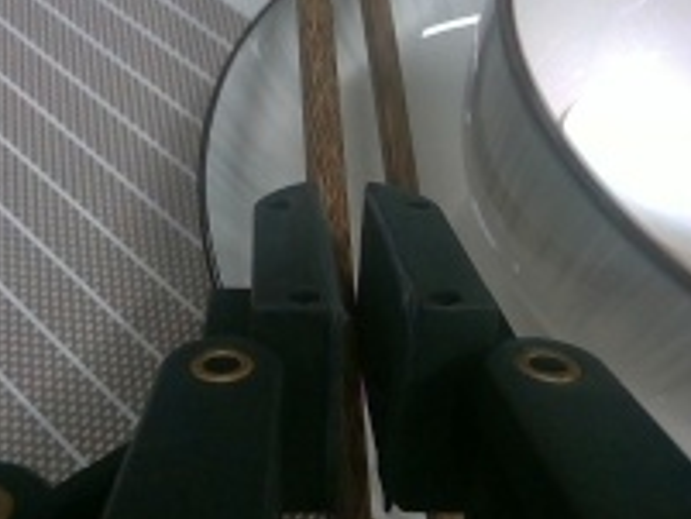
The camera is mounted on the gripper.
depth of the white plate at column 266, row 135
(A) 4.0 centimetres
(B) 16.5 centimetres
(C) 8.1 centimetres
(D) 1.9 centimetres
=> (B) 16.5 centimetres
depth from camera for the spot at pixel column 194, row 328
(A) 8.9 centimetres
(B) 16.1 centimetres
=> (B) 16.1 centimetres
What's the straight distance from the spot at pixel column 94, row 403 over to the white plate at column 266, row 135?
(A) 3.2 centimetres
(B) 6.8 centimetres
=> (B) 6.8 centimetres
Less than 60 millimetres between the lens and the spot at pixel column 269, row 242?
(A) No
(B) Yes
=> (A) No
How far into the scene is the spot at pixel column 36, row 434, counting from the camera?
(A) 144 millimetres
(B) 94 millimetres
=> (A) 144 millimetres
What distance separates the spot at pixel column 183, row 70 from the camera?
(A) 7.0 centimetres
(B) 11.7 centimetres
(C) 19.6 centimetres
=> (C) 19.6 centimetres
